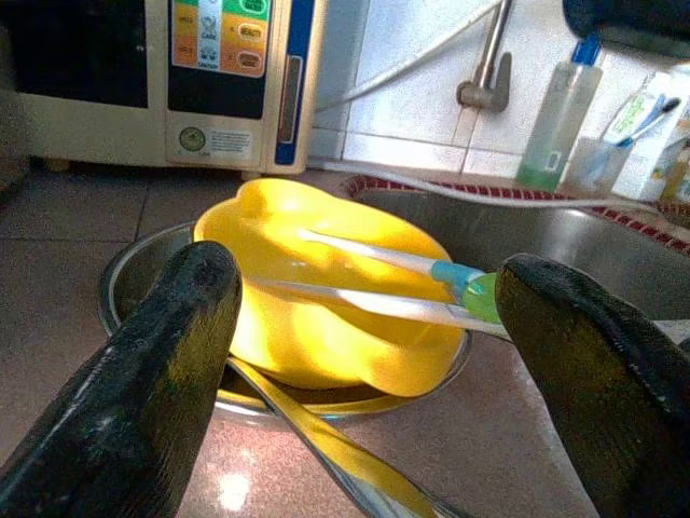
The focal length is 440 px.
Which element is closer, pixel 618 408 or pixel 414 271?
pixel 618 408

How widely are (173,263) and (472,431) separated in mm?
143

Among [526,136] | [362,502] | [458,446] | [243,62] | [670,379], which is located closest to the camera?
[670,379]

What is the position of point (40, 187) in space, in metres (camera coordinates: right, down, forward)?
(-0.213, -0.049, 0.301)

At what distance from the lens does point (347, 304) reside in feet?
0.54

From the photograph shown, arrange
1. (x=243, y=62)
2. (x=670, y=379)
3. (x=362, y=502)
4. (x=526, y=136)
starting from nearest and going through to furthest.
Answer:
(x=670, y=379) < (x=362, y=502) < (x=243, y=62) < (x=526, y=136)

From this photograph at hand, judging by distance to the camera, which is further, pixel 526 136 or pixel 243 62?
pixel 526 136

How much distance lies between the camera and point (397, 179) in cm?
50.3

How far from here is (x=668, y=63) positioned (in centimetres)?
62.2

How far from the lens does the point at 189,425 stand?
72mm

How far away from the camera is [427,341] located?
5.91 inches

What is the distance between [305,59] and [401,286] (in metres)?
0.23

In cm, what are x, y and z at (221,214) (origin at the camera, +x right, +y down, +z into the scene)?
(-5.4, -1.9, 19.1)

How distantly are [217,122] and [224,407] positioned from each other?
0.854 feet

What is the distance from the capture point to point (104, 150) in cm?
31.6

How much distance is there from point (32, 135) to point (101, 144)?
42mm

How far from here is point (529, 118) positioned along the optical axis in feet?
2.04

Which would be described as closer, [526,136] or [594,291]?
[594,291]

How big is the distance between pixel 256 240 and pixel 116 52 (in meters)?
0.18

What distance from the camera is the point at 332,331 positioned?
13.7cm

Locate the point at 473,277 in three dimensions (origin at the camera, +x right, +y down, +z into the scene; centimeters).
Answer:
(4.6, 0.7, 15.4)

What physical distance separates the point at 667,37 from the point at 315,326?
69.0 cm

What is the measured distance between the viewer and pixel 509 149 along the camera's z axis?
0.64 m
